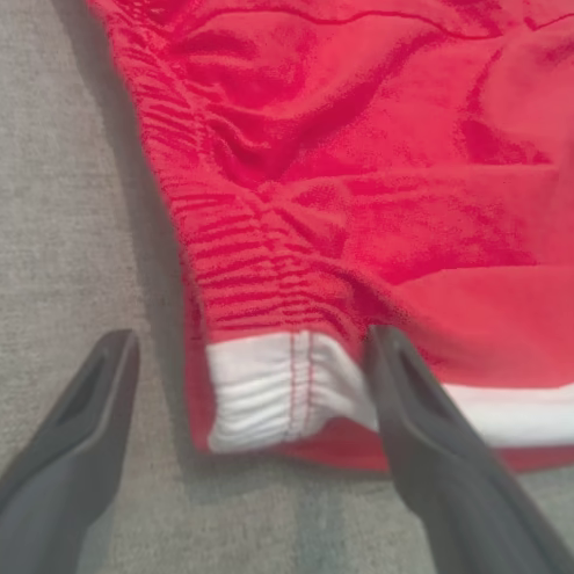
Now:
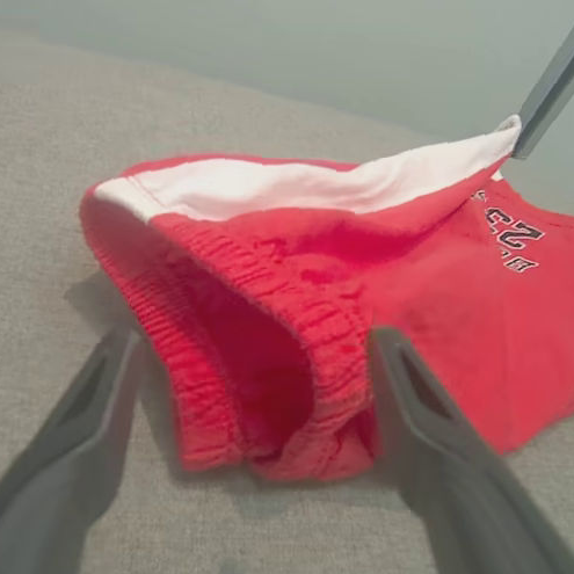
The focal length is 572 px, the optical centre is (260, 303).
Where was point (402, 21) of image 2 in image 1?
out of view
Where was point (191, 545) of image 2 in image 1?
[93, 142]
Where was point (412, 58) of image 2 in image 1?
out of view
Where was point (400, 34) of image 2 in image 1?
out of view
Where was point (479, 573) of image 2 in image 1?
on the gripper
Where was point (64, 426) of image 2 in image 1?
on the gripper
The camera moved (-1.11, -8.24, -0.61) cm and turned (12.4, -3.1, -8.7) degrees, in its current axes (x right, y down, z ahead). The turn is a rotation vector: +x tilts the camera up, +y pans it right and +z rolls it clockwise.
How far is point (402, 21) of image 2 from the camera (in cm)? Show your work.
Same point in image 1: out of view, so can't triangulate
Depth by eye ≈ 69.0 cm
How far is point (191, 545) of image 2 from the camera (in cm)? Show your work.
Same point in image 1: (93, 142)
Lens distortion: small
Without the rotation = (93, 142) rotated by (-12.4, 3.1, 8.7) degrees = (148, 251)
Disparity in y = 251 - 545 = -294 px
Pixels from centre = 251 - 303 = -52 px
Depth = (focal length * move down - pixels from centre * move ahead) / disparity = (572 * (-8.24) - (-52) * (-0.61)) / (-294) = (-4713.28 - 31.72) / (-294) = -4745 / (-294) = 16.1 cm
